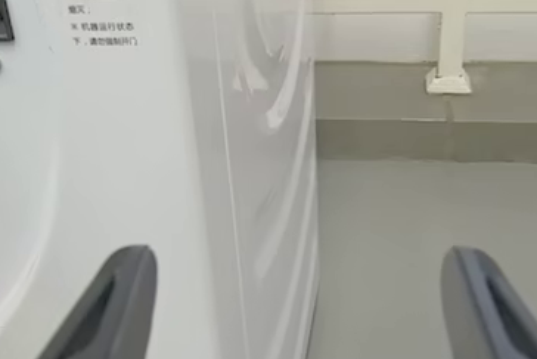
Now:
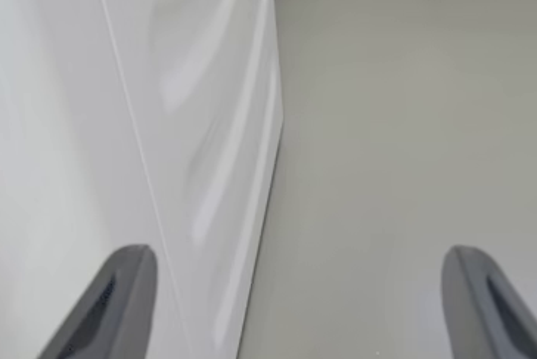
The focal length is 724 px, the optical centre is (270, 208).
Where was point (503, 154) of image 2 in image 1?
hidden
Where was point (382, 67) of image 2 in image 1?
[406, 234]
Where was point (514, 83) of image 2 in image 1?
[520, 253]
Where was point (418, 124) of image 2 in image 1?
[437, 286]
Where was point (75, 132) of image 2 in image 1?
[215, 302]
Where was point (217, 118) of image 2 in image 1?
[282, 283]
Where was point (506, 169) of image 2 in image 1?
hidden
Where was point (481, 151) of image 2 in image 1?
hidden
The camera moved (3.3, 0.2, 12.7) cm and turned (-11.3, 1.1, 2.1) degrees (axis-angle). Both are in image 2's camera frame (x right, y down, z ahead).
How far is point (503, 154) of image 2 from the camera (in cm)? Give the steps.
In image 1: hidden, so can't triangulate
Depth by eye ≈ 72.4 cm
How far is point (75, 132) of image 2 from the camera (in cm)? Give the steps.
In image 1: (215, 302)
Lens distortion: small
With the camera's turn undone = (215, 302) rotated by (11.3, -1.1, -2.1) degrees = (202, 161)
Parallax in x = 202 - 75 = 127 px
Pixels from centre = 202 - 270 = -68 px
Depth = (focal length · move right - pixels from centre · move ahead) / parallax = (724 · 3.3 - (-68) · 12.7) / 127 = (2389.2 - (-863.6)) / 127 = 3252.8 / 127 = 25.6 cm
